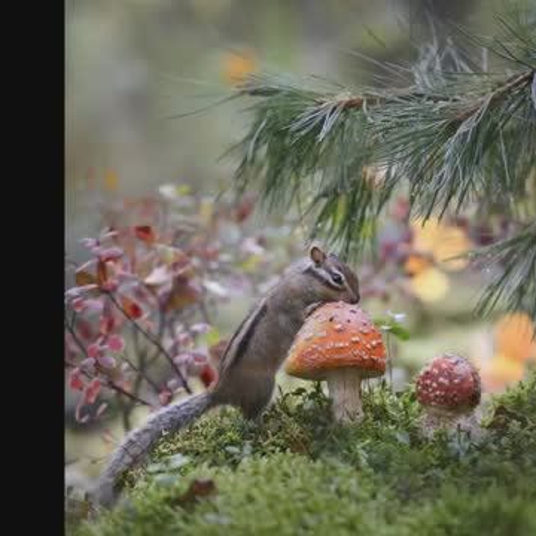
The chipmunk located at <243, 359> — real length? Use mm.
It's about 243 millimetres long.
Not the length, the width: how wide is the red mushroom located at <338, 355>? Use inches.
Something like 2.6 inches.
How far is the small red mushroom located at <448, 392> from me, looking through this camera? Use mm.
Estimated at 1024 millimetres.
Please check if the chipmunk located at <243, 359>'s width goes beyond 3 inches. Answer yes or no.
No.
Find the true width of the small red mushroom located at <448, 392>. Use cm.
My estimate is 4.2 centimetres.
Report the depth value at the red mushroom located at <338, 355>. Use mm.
1032 millimetres or so.
